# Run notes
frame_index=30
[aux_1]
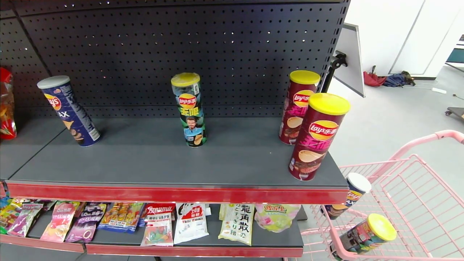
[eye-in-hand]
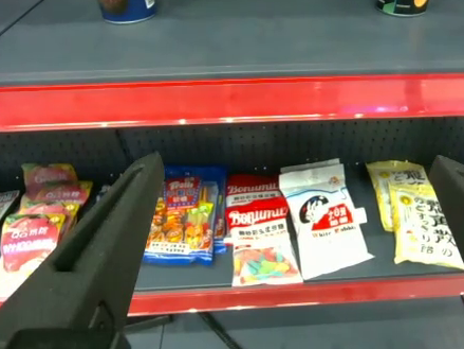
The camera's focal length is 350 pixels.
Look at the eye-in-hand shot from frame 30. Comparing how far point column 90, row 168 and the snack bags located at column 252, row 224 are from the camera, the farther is point column 90, row 168.
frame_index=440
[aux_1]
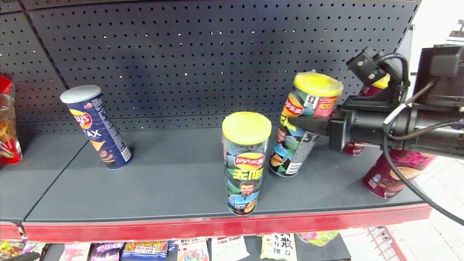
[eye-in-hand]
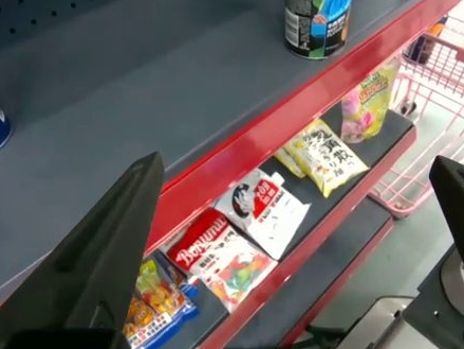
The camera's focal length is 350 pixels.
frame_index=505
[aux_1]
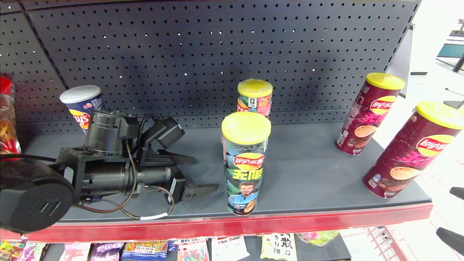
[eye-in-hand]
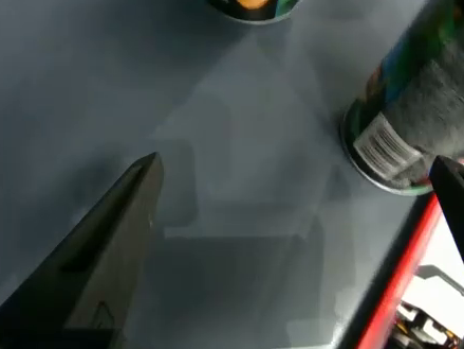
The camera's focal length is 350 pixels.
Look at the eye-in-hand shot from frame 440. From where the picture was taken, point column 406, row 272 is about 113.6cm away.
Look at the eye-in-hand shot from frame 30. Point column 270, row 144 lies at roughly 75.9cm from the camera.
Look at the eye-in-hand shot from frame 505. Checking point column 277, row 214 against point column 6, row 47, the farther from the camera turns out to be point column 6, row 47.
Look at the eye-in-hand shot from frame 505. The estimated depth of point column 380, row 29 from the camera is 21.7cm.
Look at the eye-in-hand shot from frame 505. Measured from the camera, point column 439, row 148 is 13.2cm away.
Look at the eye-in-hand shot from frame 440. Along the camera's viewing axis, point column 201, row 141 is 29.8cm out.
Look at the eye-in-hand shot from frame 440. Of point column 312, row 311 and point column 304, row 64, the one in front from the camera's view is point column 304, row 64.
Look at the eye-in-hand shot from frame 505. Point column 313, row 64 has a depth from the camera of 20.6cm.
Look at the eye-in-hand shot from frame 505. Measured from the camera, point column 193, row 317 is 15.6cm away.
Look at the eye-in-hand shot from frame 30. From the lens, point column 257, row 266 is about 62.2cm away.
